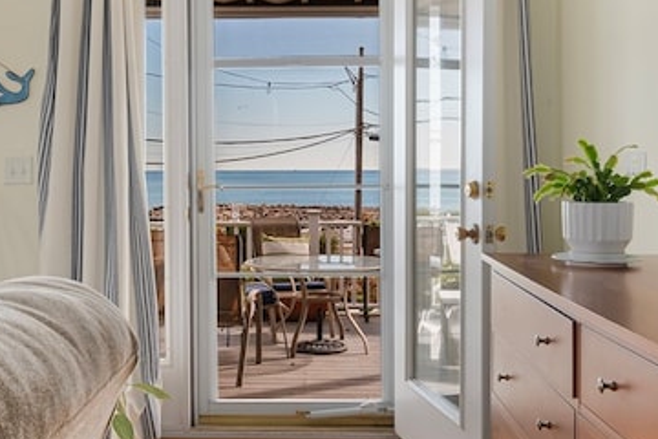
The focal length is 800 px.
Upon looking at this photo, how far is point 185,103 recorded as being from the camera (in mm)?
3405

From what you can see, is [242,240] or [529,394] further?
[242,240]

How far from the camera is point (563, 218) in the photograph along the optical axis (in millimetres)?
2044

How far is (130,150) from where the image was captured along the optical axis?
323cm

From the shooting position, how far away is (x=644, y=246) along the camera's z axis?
2462 millimetres

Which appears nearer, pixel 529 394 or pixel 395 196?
pixel 529 394

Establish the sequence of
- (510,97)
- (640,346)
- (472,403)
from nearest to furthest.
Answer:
(640,346)
(472,403)
(510,97)

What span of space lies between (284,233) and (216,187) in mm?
402

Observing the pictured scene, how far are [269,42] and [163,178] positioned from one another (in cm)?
78

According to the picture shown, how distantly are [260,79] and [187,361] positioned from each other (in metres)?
1.29

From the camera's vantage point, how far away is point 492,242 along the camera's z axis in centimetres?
266

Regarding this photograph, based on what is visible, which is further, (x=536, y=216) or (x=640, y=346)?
(x=536, y=216)

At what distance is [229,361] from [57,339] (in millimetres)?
3147

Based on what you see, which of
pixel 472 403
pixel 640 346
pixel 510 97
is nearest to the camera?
pixel 640 346

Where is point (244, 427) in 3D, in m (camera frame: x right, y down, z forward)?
(-0.37, 0.90, 3.54)

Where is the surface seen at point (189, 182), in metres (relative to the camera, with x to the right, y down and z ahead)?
(-0.61, -0.16, 3.48)

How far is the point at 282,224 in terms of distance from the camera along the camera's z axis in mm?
3738

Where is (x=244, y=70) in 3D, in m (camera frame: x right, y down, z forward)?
(-0.39, -0.68, 3.59)

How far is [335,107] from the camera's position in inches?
144

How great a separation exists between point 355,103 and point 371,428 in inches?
56.6

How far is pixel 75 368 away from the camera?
38.9 inches

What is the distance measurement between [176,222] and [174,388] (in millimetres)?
717

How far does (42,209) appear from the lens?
3.20 metres
